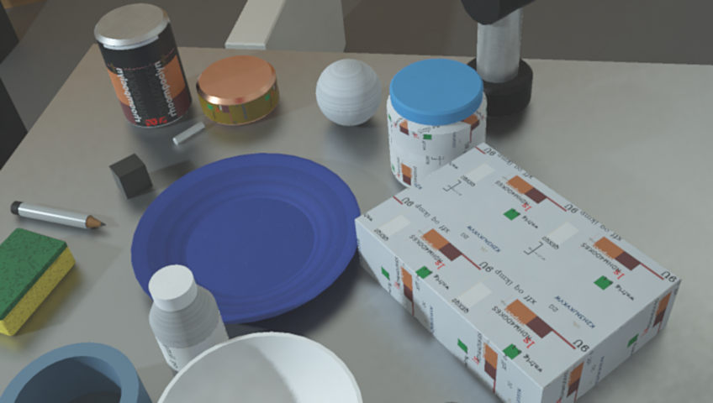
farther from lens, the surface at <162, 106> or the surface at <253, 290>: The surface at <162, 106>.
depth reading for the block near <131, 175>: 73.4 cm.
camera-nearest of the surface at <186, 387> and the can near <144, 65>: The surface at <186, 387>.
